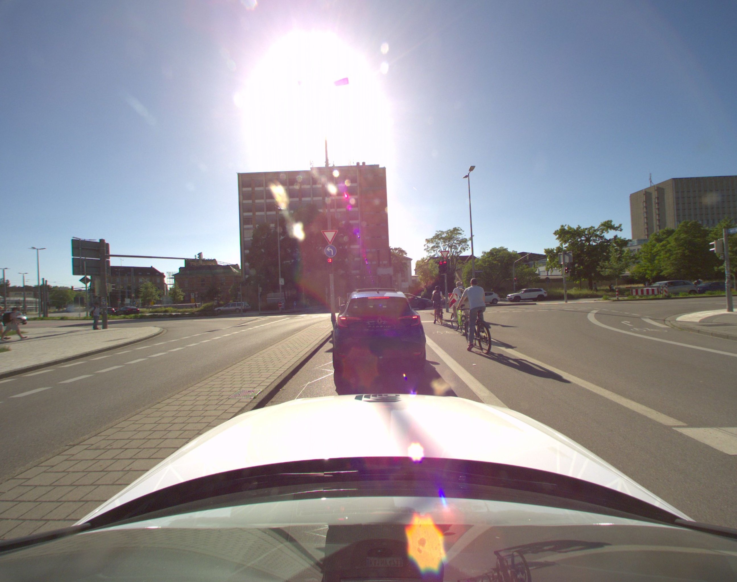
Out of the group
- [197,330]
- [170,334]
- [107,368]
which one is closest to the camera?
[107,368]

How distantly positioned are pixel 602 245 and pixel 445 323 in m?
47.4

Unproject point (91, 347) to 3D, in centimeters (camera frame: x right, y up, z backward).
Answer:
(-990, -202, -967)

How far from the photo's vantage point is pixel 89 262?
1893 cm

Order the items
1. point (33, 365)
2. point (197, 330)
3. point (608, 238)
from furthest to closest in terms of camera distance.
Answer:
point (608, 238), point (197, 330), point (33, 365)

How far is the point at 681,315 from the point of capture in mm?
11774

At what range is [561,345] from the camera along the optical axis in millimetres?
7224

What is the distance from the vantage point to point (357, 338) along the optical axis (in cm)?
495

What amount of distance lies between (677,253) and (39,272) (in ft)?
400

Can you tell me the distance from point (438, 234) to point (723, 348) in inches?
2454

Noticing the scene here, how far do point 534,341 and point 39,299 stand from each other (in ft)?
293

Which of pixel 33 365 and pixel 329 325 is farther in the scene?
pixel 329 325

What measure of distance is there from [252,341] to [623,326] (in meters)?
13.2

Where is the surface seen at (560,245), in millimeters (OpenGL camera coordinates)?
(31691, 7383, -46921)

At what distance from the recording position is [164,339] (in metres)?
11.6

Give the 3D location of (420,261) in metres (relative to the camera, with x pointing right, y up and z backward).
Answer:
(13.51, 7.88, -78.69)

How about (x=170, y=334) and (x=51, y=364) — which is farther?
(x=170, y=334)

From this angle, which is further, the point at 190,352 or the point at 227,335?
the point at 227,335

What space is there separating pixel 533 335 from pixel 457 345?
311 cm

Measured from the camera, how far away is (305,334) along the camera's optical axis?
30.5 ft

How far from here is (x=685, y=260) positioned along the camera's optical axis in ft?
148

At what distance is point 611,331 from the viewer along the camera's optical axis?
30.5 ft

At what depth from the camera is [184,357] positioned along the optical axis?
727 cm
